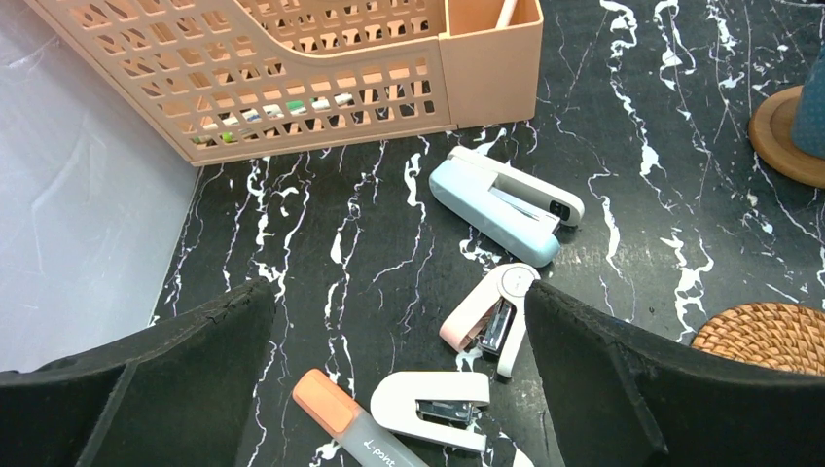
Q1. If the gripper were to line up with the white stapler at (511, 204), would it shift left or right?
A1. right

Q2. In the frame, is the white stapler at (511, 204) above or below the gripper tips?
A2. above

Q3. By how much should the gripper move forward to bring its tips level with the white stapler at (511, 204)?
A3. around 11.8 cm

